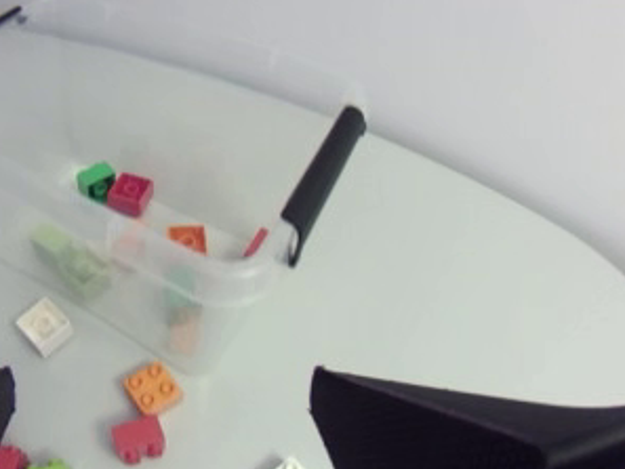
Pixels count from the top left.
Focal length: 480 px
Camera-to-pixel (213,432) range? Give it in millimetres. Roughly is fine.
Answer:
315mm
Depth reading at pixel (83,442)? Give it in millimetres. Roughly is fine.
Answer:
282mm
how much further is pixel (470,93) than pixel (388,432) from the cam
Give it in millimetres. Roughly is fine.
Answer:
440mm
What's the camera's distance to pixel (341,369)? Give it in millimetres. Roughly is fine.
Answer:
371mm
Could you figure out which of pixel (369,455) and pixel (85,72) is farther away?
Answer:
Pixel (85,72)
